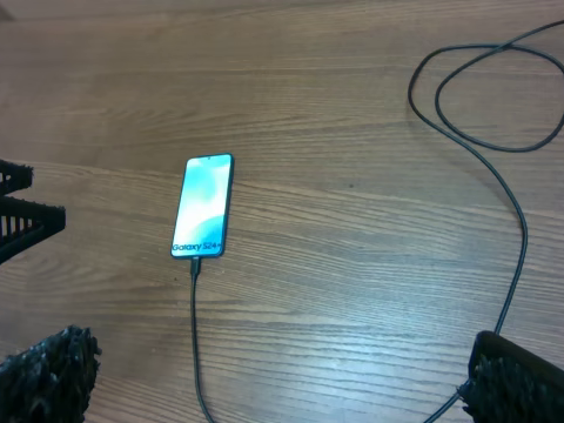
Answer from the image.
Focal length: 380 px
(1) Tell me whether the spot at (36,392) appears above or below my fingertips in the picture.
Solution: In the picture, the spot at (36,392) is below the fingertips.
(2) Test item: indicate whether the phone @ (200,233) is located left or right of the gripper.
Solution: Confirmed: left.
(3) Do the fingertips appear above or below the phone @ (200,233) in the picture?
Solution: The fingertips appear below the phone @ (200,233) in the picture.
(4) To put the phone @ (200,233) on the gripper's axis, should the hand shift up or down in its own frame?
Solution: It's down.
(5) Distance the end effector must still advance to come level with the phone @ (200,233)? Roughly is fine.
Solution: Roughly 15 inches.
